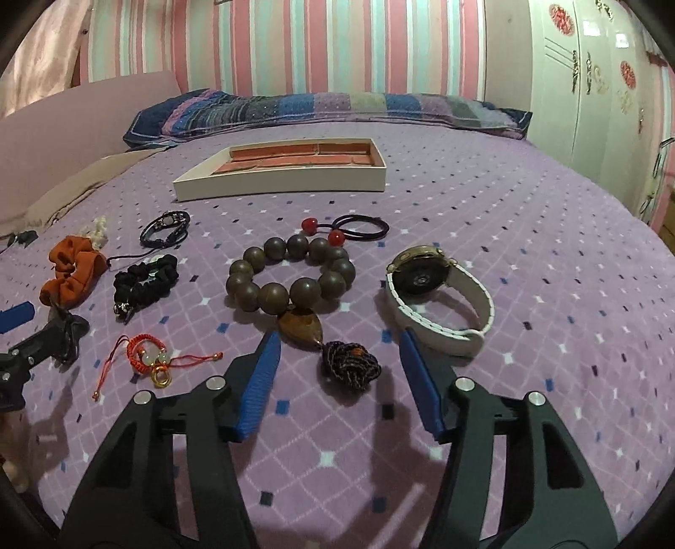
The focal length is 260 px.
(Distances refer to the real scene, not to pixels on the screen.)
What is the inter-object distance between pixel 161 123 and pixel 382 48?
144.5cm

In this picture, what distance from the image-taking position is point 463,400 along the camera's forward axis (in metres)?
0.063

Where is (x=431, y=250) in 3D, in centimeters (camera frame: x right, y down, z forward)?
(6.2, -1.2, 16.5)

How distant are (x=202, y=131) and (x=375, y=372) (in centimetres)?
135.3

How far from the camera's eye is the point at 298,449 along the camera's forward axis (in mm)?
103

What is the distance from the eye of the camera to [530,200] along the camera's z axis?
0.348 m

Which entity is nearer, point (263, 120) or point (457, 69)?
point (263, 120)

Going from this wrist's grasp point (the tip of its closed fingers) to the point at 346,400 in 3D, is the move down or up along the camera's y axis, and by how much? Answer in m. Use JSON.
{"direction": "down", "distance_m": 0.031}

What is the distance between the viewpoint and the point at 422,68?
1.306m

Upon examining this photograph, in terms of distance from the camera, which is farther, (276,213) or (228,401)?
(276,213)

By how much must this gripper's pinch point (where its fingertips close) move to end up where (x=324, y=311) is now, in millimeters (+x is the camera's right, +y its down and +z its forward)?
(-9, -8, 43)

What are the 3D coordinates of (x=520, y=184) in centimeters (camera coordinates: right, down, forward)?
(37.2, -17.1, 41.2)

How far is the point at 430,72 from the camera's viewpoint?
51.69 inches

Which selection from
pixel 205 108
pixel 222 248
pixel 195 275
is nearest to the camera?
pixel 195 275

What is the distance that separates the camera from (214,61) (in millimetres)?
1282

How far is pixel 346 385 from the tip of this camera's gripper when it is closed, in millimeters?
25

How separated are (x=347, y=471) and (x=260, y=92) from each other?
1986mm

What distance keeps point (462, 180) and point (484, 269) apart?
0.267 meters

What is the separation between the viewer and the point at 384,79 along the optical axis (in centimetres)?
138.9

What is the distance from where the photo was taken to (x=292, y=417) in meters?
0.115

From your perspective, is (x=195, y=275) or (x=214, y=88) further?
(x=214, y=88)

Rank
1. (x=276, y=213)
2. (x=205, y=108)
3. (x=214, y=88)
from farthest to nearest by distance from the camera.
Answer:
(x=214, y=88) > (x=205, y=108) > (x=276, y=213)

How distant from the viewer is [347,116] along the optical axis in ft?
3.315

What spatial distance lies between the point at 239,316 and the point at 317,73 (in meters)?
1.811

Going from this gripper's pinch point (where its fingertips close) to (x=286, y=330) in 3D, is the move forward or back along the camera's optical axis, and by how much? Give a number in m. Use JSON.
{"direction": "forward", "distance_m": 0.024}

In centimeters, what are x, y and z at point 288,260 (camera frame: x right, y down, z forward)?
(-4.1, -0.7, 22.0)
